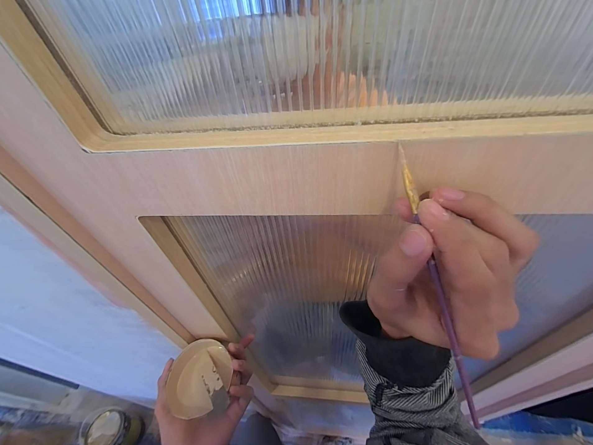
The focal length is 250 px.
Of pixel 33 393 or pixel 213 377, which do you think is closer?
pixel 213 377

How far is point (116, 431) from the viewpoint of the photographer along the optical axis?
107.7 centimetres

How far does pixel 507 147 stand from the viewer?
0.121 metres

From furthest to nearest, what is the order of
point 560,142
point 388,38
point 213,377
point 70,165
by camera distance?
point 388,38 → point 213,377 → point 70,165 → point 560,142

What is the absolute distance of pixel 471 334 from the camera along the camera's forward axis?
0.125 meters

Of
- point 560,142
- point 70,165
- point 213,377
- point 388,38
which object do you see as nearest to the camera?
point 560,142

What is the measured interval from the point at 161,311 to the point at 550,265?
452mm

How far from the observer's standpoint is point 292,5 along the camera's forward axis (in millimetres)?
566

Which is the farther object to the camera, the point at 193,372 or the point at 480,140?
the point at 193,372

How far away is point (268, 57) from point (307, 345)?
950mm

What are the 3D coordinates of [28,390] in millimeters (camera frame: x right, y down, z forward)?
(-1273, 799, 1188)

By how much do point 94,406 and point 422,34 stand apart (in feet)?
7.540

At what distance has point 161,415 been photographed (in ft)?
1.015

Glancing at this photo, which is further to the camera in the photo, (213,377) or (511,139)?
(213,377)

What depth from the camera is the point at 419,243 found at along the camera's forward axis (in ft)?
0.395

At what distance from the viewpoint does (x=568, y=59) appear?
0.770 meters

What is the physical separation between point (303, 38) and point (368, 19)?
76.8cm

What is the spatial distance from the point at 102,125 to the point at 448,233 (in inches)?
8.02

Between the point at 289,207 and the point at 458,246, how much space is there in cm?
9.4

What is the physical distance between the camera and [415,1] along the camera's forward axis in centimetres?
98.5

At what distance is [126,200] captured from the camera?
171 millimetres

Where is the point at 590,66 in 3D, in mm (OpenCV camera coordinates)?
(891, -472, 756)

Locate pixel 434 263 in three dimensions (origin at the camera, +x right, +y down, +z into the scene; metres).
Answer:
(0.071, 0.021, 0.129)
